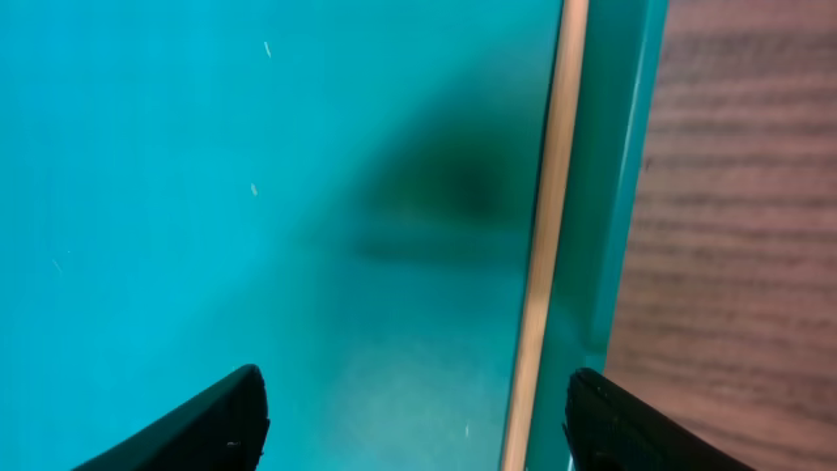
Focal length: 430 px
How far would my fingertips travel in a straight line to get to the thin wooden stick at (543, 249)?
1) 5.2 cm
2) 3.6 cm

1) 5.2 cm

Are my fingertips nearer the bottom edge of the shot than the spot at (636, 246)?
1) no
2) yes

2) yes

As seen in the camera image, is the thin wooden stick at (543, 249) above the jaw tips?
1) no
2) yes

2) yes

